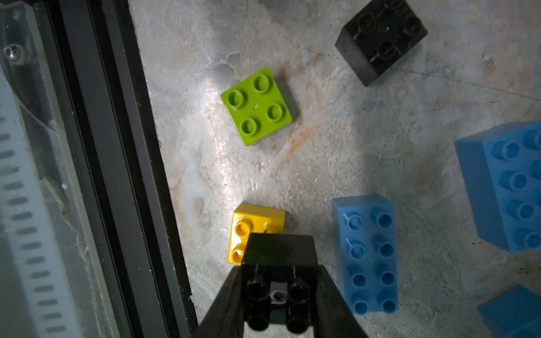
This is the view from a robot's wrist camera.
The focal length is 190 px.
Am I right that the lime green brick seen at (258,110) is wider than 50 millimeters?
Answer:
no
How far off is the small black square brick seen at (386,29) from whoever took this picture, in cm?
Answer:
Approximately 9.8 centimeters.
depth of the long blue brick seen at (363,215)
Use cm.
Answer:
Maybe 10.9 centimeters.
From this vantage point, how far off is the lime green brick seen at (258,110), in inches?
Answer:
Roughly 4.1 inches from the viewpoint.
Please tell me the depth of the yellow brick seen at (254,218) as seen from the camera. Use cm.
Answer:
It's 11.6 centimeters away.
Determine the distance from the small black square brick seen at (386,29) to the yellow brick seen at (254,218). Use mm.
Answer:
roughly 120 millimeters
